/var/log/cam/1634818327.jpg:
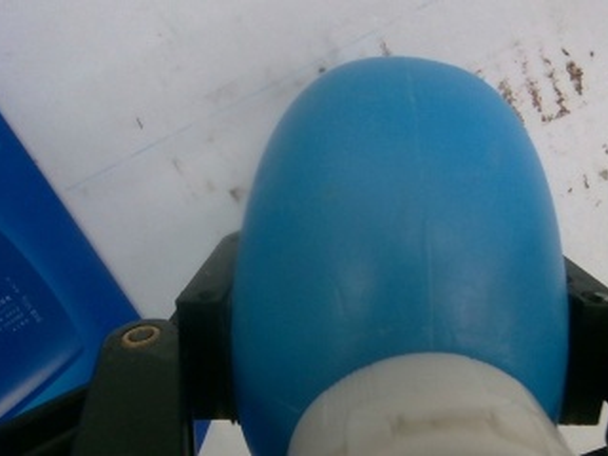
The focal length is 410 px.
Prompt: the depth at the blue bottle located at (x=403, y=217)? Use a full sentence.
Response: The camera sees the blue bottle located at (x=403, y=217) at a depth of 6.7cm.

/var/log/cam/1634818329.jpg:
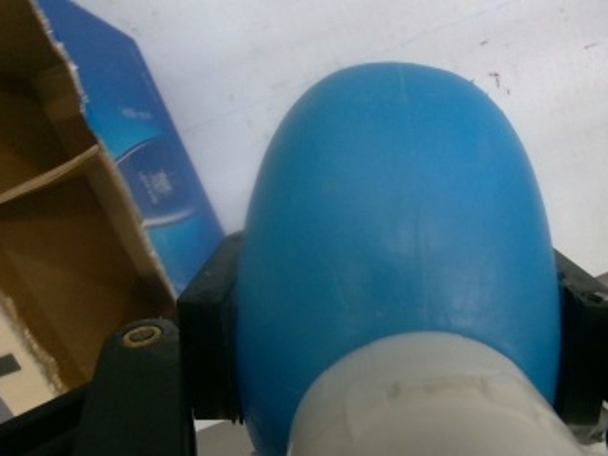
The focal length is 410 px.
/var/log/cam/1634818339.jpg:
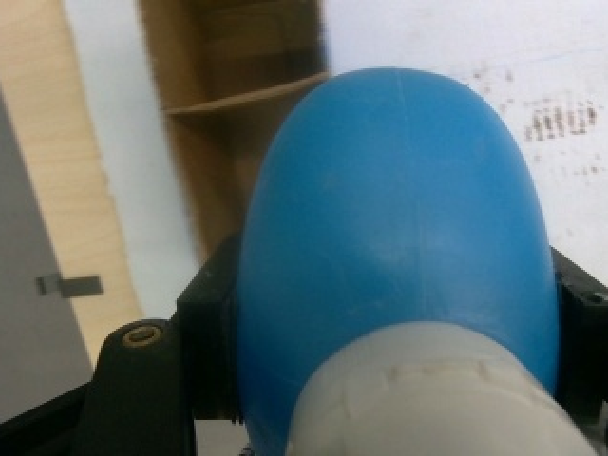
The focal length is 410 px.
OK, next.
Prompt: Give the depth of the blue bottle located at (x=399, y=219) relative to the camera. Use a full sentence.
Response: From the viewpoint of this photo, the blue bottle located at (x=399, y=219) is 6.8cm away.

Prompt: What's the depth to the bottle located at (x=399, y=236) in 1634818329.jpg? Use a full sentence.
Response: The bottle located at (x=399, y=236) in 1634818329.jpg has a depth from the camera of 6.6cm.

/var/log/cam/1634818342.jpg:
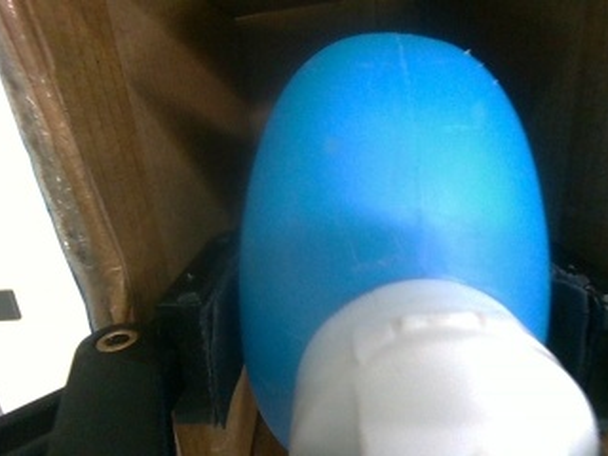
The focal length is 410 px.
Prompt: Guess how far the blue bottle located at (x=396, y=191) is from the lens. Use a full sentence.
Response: Judging by eye, the blue bottle located at (x=396, y=191) is 6.7cm from the camera.

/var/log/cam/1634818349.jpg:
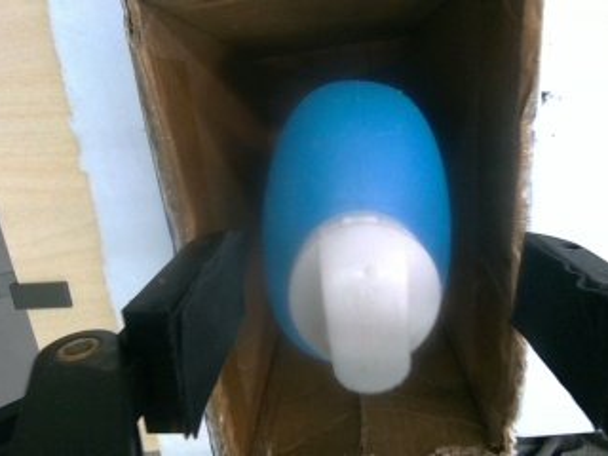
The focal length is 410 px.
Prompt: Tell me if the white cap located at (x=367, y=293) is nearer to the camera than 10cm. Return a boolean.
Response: true

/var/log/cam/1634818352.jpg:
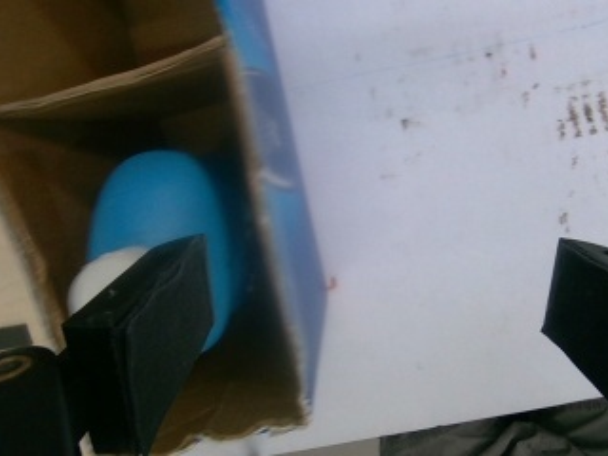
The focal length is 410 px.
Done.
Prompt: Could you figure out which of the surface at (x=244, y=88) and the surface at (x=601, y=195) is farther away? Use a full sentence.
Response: Given the surface at (x=244, y=88) and the surface at (x=601, y=195), the farther one from the lens is the surface at (x=601, y=195).

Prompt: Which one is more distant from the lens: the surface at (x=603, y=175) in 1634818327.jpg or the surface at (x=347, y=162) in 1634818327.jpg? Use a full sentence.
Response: Of the pair the surface at (x=603, y=175) in 1634818327.jpg and the surface at (x=347, y=162) in 1634818327.jpg, the one farther out is the surface at (x=603, y=175) in 1634818327.jpg.

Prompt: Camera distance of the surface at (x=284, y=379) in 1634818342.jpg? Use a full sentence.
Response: The surface at (x=284, y=379) in 1634818342.jpg is at a depth of 7.3cm.

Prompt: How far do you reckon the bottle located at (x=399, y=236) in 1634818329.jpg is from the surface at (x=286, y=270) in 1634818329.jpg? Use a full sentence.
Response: Between the bottle located at (x=399, y=236) in 1634818329.jpg and the surface at (x=286, y=270) in 1634818329.jpg, the distance is 2.0cm.

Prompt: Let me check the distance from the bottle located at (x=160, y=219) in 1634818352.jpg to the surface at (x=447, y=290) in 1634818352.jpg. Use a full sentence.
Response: The 3D distance between the bottle located at (x=160, y=219) in 1634818352.jpg and the surface at (x=447, y=290) in 1634818352.jpg comes to 24.3cm.

